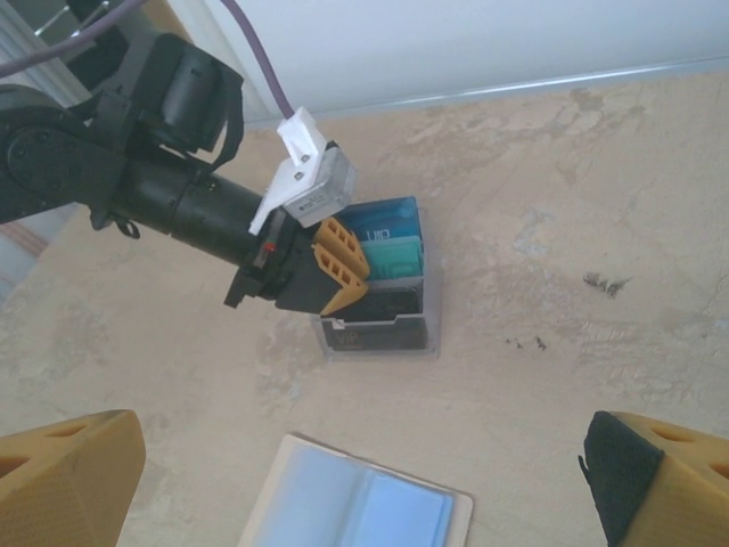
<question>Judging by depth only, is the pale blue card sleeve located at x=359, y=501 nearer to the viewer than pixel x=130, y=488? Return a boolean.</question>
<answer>false</answer>
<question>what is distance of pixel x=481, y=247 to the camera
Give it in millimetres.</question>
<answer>432mm</answer>
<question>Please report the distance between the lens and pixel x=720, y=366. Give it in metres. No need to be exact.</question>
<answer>0.31m</answer>
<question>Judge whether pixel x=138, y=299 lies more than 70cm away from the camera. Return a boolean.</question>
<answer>false</answer>
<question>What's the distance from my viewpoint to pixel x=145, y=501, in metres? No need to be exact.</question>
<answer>0.39m</answer>
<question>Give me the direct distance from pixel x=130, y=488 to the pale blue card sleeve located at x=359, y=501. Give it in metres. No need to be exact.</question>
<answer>0.28m</answer>
